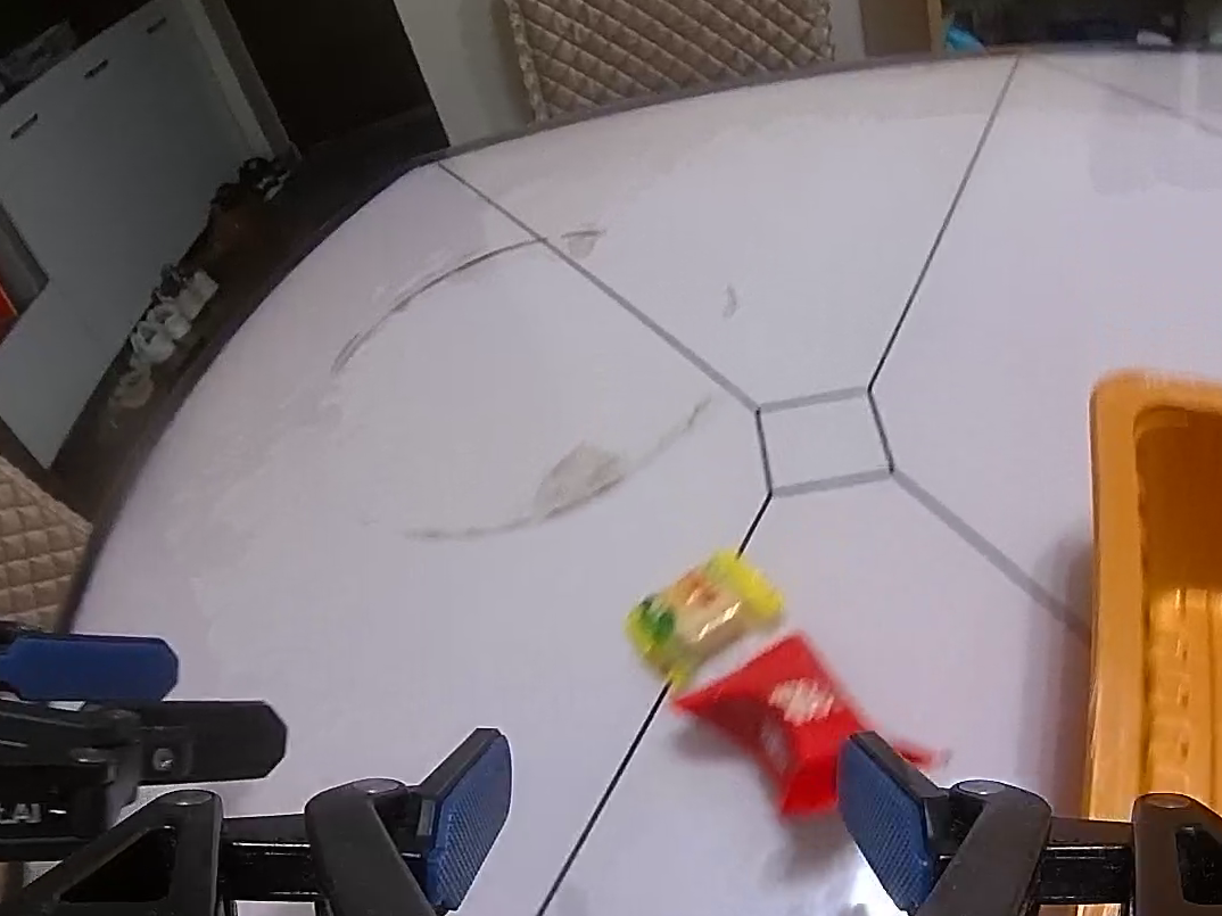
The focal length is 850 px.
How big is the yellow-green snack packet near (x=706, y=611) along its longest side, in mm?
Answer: 47 millimetres
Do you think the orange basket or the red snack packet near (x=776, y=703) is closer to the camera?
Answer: the orange basket
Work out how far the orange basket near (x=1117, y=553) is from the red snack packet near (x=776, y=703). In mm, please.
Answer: 94 millimetres
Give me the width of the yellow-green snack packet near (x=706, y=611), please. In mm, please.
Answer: 27 millimetres
